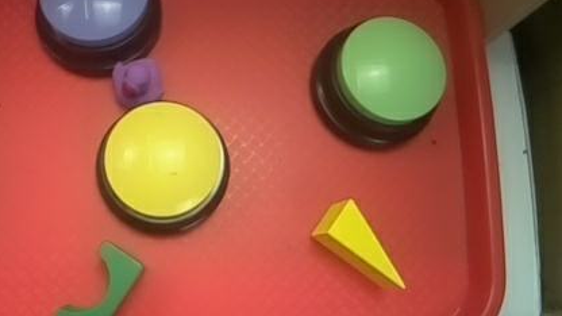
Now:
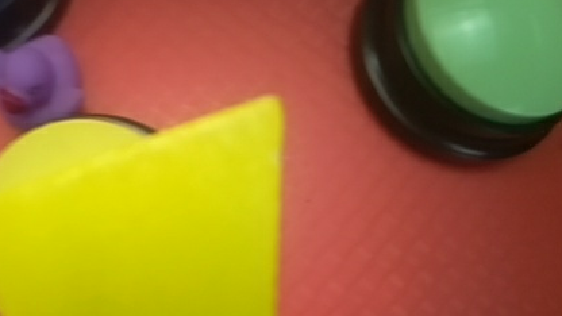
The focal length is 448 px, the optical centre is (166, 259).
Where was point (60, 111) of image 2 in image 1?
[151, 98]
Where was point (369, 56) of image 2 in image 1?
[318, 86]
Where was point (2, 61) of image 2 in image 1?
[123, 69]
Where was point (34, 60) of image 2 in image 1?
[144, 71]
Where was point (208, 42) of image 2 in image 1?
[232, 70]
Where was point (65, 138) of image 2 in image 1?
[159, 112]
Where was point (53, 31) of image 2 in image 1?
[148, 56]
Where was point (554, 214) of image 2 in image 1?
[422, 181]
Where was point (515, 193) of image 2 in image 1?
[398, 167]
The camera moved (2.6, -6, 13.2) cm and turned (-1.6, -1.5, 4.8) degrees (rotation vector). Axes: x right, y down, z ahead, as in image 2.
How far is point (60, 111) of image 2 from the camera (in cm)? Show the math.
Same point in image 1: (151, 98)
Lens distortion: small
Without the rotation = (151, 98) rotated by (1.6, 1.5, -4.8) degrees = (149, 85)
Disparity in x = 149 - 60 = 89 px
Pixels from centre = 149 - 166 = -17 px
Depth = (focal length · move right - pixels from centre · move ahead) / disparity = (448 · 2.6 - (-17) · 13.2) / 89 = (1164.8 - (-224.4)) / 89 = 1389.2 / 89 = 15.6 cm
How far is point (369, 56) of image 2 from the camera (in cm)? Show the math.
Same point in image 1: (318, 86)
Lens distortion: too large to triangulate
Estimated depth ≈ 15.8 cm
